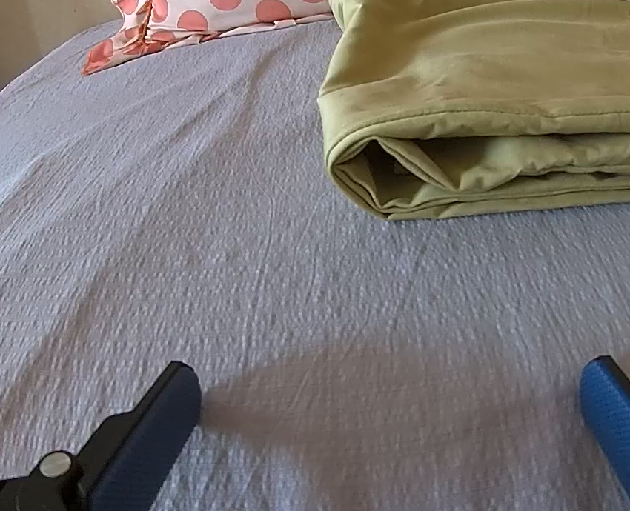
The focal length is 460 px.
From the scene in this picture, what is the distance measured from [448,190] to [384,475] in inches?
3.84

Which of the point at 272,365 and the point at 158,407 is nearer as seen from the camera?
the point at 158,407

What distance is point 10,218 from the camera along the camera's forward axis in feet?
0.654

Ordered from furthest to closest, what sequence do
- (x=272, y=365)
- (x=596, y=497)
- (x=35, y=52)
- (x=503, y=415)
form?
1. (x=35, y=52)
2. (x=272, y=365)
3. (x=503, y=415)
4. (x=596, y=497)

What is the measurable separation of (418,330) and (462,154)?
0.068 meters

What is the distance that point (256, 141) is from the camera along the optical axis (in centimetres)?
21.7

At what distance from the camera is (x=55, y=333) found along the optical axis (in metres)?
0.143

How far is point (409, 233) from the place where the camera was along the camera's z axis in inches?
6.24

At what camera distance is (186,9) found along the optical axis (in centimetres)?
35.1

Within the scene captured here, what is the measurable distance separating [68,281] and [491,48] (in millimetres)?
246

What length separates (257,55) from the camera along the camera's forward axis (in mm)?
306

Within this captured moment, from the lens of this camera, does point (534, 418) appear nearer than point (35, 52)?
Yes

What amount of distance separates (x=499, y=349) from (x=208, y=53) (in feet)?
1.020

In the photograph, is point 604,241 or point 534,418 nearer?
point 534,418

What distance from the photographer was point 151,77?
0.309 m

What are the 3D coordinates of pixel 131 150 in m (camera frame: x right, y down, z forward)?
(-0.101, -0.055, 0.227)

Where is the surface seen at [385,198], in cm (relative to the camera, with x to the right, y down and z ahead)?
(2.5, -2.0, 16.0)

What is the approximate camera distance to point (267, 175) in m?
0.195

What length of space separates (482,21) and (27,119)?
350 mm

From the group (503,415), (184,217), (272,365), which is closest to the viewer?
(503,415)

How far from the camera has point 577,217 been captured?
0.153m

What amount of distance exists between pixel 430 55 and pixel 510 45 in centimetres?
5.0

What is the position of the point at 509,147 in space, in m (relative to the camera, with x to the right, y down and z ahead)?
(0.069, -0.039, 0.149)
